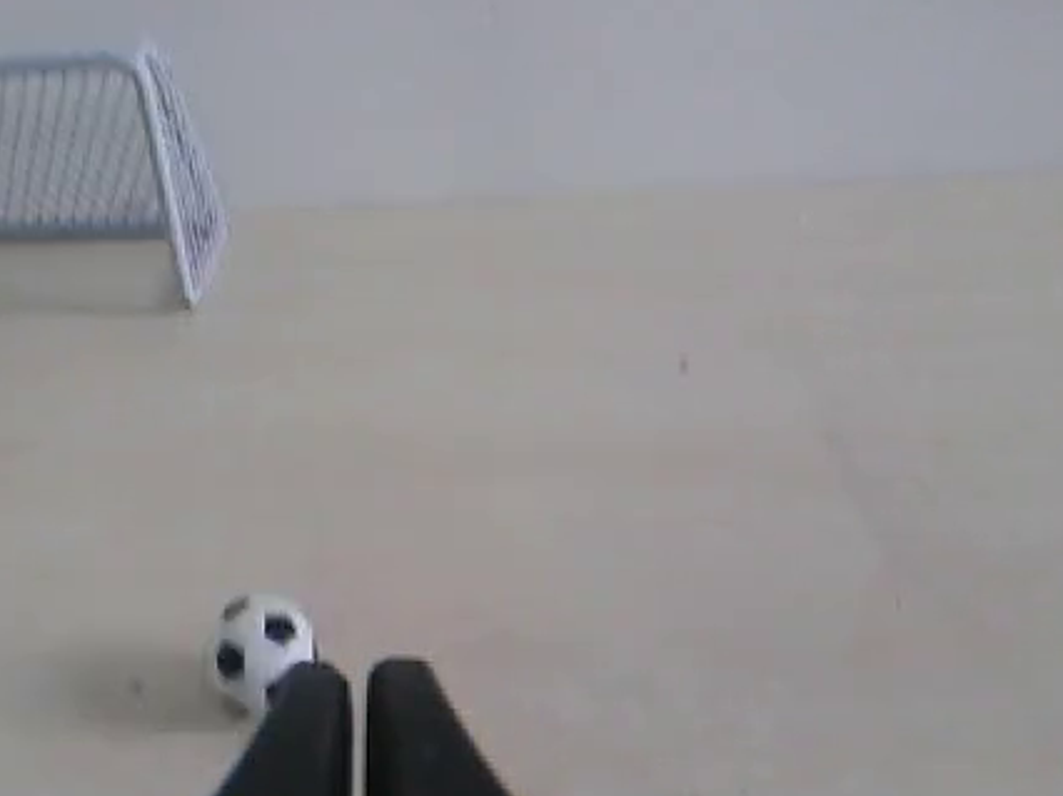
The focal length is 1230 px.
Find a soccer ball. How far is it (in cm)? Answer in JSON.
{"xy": [265, 632], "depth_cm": 37.4}
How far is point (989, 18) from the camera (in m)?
0.601
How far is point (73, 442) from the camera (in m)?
0.533
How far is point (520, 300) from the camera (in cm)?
59.7
